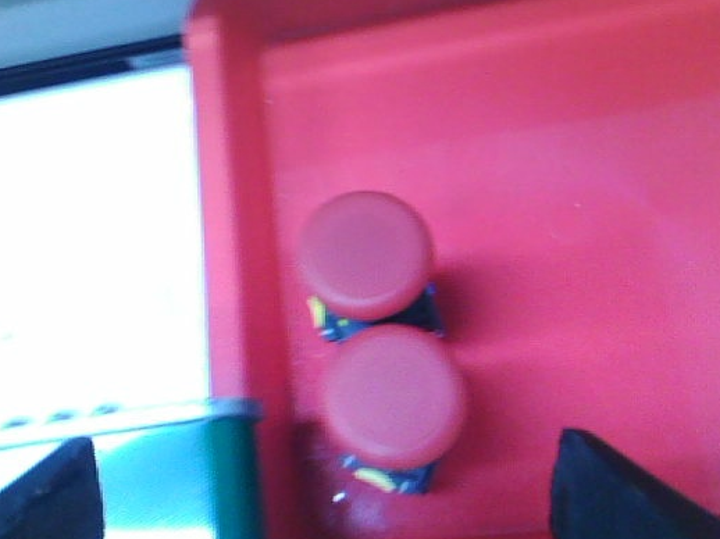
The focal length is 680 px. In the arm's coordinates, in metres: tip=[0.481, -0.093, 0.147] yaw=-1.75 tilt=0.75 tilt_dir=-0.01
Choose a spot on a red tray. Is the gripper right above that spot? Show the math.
Red tray: pixel (574, 135)
Where the gripper would land: (401, 528)
Offset right in the picture: about 0.077 m
Offset up in the picture: about 0.144 m
Picture right, in the arm's axes = (cos(yaw), sin(yaw)) = (cos(-1.75), sin(-1.75)) = (-0.178, -0.984)
Picture up, in the arm's axes = (-sin(yaw), cos(yaw)) = (0.984, -0.178)
Move = offset right * picture right + offset up * picture up = 0.077 * (-0.178, -0.984) + 0.144 * (0.984, -0.178) = (0.128, -0.101) m
Goal = tip + move = (0.481, -0.093) + (0.128, -0.101) = (0.609, -0.194) m
Length of the move = sqrt(0.128^2 + (-0.101)^2) = 0.163 m
Lined up (within 0.02 m)? 0.163 >= 0.02, so no
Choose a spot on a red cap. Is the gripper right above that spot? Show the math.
Red cap: pixel (364, 252)
Where the gripper would land: (401, 528)
Offset right in the picture: about 0.000 m
Offset up in the picture: about 0.067 m
Picture right, in the arm's axes = (cos(yaw), sin(yaw)) = (cos(-1.75), sin(-1.75)) = (-0.178, -0.984)
Picture up, in the arm's axes = (-sin(yaw), cos(yaw)) = (0.984, -0.178)
Move = offset right * picture right + offset up * picture up = 0.000 * (-0.178, -0.984) + 0.067 * (0.984, -0.178) = (0.066, -0.012) m
Goal = tip + move = (0.481, -0.093) + (0.066, -0.012) = (0.547, -0.105) m
Length of the move = sqrt(0.066^2 + (-0.012)^2) = 0.067 m
Lined up (within 0.02 m)? 0.067 >= 0.02, so no
